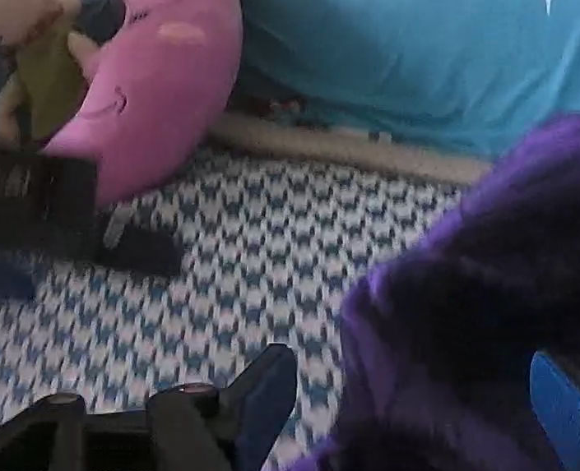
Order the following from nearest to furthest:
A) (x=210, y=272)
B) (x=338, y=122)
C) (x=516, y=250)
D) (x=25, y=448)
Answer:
(x=25, y=448)
(x=516, y=250)
(x=210, y=272)
(x=338, y=122)

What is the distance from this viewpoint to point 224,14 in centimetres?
49.7

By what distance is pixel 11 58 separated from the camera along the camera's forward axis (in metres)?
0.598

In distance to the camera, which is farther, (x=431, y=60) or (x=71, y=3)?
(x=71, y=3)

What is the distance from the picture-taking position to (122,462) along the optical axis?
87 millimetres

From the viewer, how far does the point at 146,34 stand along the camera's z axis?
0.480 metres

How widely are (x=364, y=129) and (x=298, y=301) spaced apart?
0.200 metres

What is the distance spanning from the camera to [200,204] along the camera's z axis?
453 mm

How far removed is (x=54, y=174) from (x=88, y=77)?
1.500 ft

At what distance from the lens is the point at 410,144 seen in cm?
45.7

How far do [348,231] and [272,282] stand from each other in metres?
0.062

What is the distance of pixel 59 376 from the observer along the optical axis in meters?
0.338

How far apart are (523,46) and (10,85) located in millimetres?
514

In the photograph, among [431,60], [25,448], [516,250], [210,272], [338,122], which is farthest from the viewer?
[338,122]

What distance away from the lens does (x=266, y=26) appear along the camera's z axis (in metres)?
0.567

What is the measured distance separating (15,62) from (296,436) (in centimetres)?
52.8

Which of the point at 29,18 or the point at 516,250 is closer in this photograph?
the point at 516,250

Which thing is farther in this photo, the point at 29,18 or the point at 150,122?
the point at 29,18

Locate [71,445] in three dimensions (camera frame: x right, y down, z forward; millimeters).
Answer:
(-32, 29, 79)

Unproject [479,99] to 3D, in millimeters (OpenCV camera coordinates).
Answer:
(135, -99, 422)

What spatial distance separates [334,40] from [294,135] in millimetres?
89

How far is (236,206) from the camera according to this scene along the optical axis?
0.447 meters

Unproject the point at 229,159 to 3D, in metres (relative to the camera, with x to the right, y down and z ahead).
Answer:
(-0.053, -0.065, 0.531)
